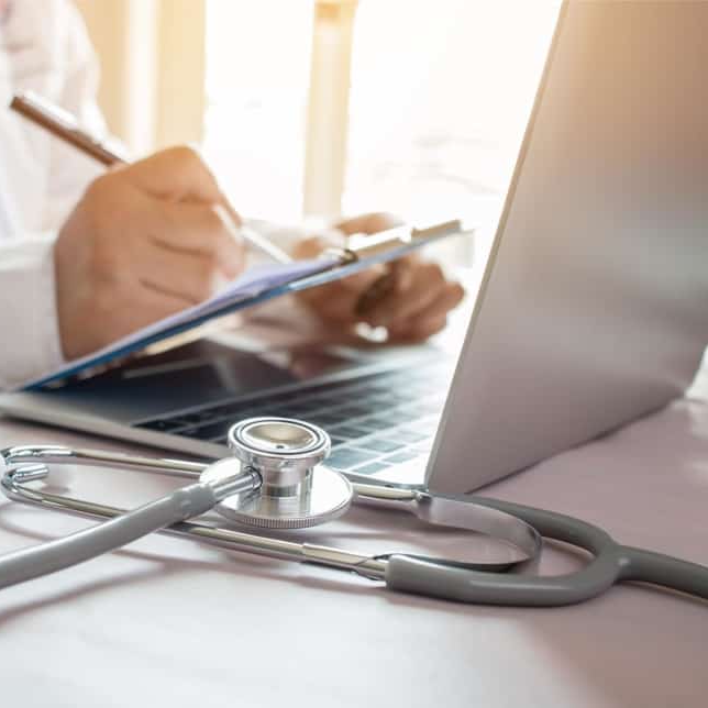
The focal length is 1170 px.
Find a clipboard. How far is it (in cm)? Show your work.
Pixel: (253, 297)
Edges: (22, 388), (457, 219)
Size in the image = sqrt((457 - 22)^2 + (388 - 219)^2) = 467 px
Real size ≈ 24.2 cm
Depth = focal length * real size / size in the image = 1170 * 24.2 / 467 = 60.6 cm
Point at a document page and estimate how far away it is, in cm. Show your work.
Pixel: (216, 302)
Edges: (51, 375), (331, 257)
Size in the image = sqrt((331 - 51)^2 + (375 - 257)^2) = 304 px
Real size ≈ 15.2 cm
Depth = focal length * real size / size in the image = 1170 * 15.2 / 304 = 58.5 cm
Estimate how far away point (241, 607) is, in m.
0.458
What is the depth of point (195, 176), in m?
0.755
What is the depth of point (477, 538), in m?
0.518
